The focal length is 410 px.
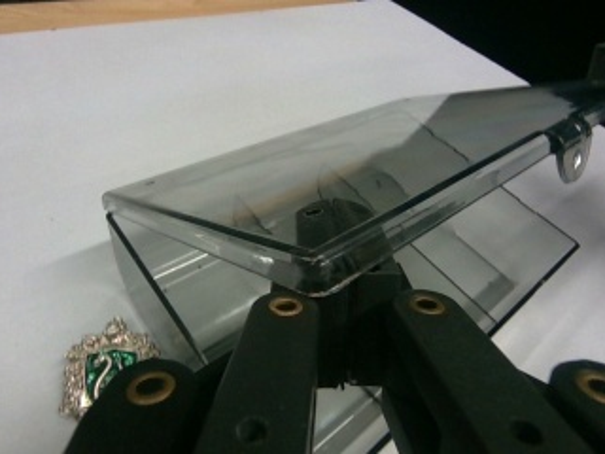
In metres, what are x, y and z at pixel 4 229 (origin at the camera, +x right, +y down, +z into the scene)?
(-0.141, 0.001, 0.190)

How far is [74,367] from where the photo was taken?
14.8 cm

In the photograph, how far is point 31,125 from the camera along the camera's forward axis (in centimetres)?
24.0

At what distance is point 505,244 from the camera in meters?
0.262

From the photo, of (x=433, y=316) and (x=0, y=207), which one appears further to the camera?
(x=0, y=207)

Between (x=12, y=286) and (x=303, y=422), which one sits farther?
(x=12, y=286)

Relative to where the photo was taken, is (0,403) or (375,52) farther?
(375,52)

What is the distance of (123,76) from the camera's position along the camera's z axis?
29.3 centimetres

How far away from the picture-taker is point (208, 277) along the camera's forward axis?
0.196 m

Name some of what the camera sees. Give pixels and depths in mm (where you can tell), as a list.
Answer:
- jewelled green brooch (101, 366): 149 mm
- latch (570, 156)
- lid (346, 190)

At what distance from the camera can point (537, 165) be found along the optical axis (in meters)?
0.339

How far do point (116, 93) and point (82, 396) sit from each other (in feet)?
0.682

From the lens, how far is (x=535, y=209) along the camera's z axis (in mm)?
297

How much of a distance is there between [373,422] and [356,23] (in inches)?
16.72

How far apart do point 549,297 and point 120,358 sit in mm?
231

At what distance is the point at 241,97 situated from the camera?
0.307 m

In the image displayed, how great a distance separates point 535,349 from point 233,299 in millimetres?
157

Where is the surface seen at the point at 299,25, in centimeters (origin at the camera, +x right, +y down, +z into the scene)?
(-0.3, -20.7, 42.2)
